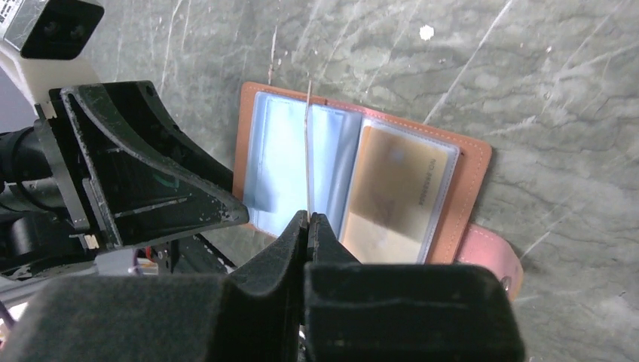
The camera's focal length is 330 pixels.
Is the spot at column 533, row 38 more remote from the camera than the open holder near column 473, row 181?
No
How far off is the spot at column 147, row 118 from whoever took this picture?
22.4 cm
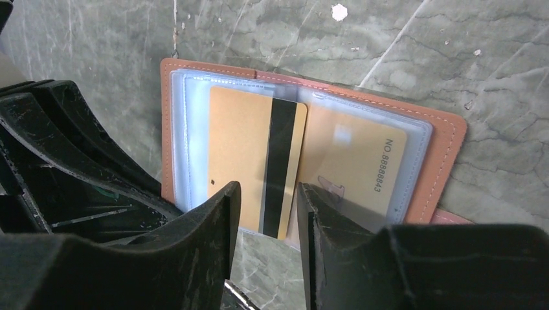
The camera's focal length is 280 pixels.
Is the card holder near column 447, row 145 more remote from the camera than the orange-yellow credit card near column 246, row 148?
No
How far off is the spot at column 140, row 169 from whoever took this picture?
19.1 cm
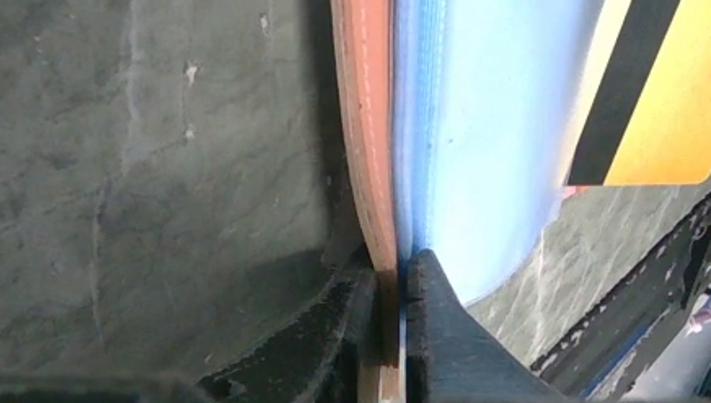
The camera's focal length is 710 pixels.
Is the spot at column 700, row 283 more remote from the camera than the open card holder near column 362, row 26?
Yes
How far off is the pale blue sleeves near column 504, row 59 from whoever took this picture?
13.9 cm
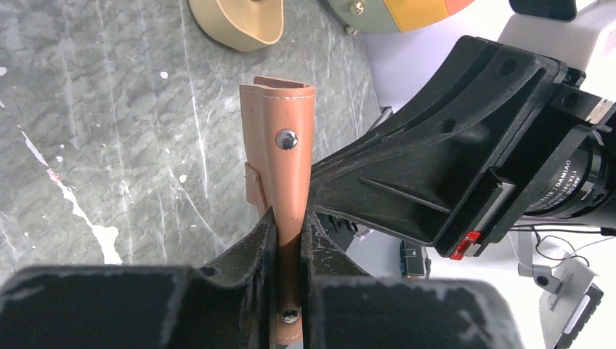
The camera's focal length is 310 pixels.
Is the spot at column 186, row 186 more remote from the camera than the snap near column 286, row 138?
Yes
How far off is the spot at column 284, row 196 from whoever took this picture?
11.1 cm
